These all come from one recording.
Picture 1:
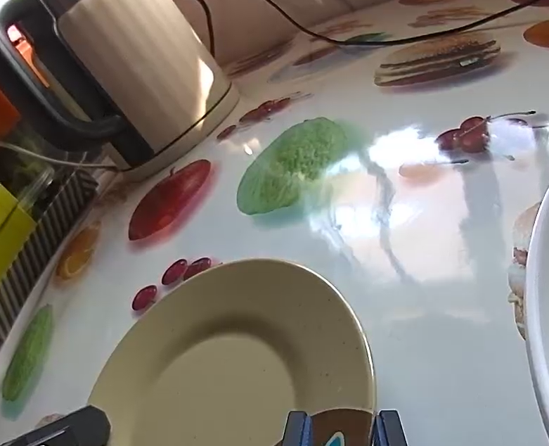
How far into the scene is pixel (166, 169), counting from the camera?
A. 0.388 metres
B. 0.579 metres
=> A. 0.388 metres
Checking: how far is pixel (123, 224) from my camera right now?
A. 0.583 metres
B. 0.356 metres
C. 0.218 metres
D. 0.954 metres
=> B. 0.356 metres
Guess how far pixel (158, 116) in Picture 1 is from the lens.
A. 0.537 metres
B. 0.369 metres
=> B. 0.369 metres
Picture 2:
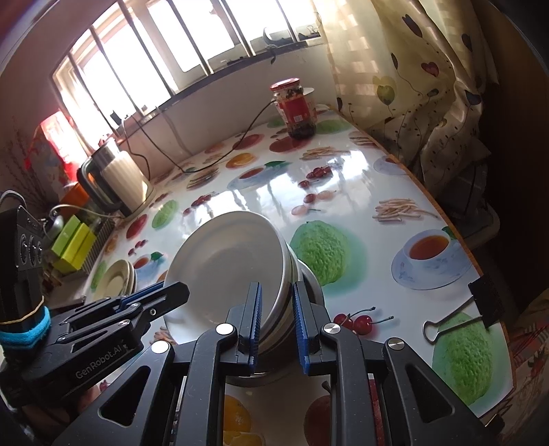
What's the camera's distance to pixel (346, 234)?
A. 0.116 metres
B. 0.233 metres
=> B. 0.233 metres
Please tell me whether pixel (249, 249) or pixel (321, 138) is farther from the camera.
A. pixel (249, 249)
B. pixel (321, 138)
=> B. pixel (321, 138)
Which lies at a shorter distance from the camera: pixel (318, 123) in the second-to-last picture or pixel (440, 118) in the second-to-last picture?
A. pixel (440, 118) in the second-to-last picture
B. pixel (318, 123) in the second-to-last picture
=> A. pixel (440, 118) in the second-to-last picture
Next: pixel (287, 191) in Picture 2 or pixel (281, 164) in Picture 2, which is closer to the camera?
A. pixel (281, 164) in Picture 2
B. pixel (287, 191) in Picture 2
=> B. pixel (287, 191) in Picture 2
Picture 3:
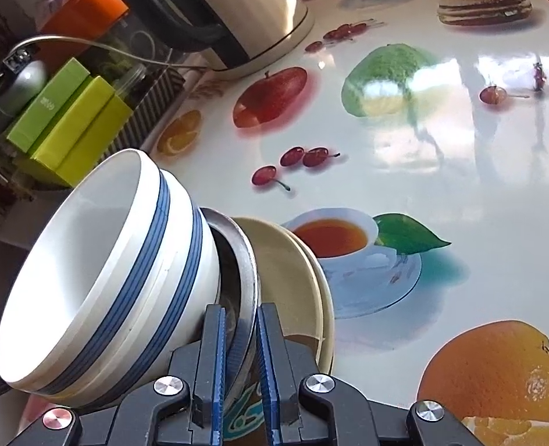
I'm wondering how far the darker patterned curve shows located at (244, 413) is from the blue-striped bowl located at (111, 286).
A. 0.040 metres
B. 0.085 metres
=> B. 0.085 metres
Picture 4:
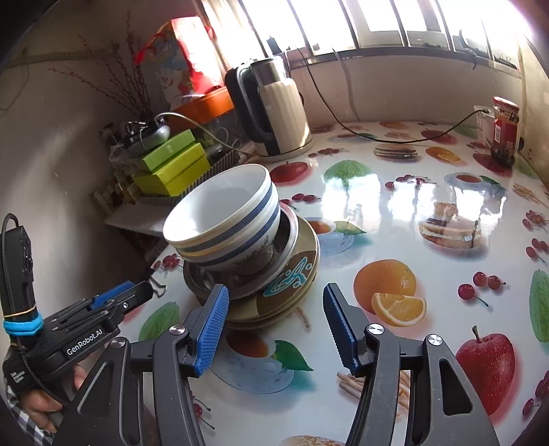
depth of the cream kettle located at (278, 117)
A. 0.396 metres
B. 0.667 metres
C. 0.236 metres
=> A. 0.396 metres
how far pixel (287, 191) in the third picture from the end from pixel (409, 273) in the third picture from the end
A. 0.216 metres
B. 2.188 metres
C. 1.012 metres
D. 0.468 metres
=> A. 0.216 metres
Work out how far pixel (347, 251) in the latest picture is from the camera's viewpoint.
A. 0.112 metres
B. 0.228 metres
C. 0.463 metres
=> B. 0.228 metres
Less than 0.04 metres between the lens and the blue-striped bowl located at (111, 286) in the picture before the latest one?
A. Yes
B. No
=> B. No
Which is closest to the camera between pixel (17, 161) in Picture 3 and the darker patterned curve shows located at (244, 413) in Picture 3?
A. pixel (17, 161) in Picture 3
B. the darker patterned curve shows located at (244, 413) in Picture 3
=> B. the darker patterned curve shows located at (244, 413) in Picture 3
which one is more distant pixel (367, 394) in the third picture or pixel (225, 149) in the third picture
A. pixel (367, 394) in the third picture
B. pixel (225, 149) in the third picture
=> B. pixel (225, 149) in the third picture
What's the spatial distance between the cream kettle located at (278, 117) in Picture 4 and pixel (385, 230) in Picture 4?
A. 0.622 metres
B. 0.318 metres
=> B. 0.318 metres
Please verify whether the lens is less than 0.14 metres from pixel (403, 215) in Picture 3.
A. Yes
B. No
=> B. No
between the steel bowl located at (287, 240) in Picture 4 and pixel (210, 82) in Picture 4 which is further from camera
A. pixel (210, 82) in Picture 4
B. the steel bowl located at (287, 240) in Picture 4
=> A. pixel (210, 82) in Picture 4
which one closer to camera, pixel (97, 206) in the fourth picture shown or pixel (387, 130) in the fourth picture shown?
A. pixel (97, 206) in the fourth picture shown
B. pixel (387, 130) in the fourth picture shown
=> B. pixel (387, 130) in the fourth picture shown
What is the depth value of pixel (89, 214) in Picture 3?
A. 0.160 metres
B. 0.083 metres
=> A. 0.160 metres
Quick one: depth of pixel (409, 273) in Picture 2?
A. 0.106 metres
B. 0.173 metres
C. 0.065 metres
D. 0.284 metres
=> B. 0.173 metres
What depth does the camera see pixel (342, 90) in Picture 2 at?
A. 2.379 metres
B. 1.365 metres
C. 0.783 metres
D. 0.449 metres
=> D. 0.449 metres
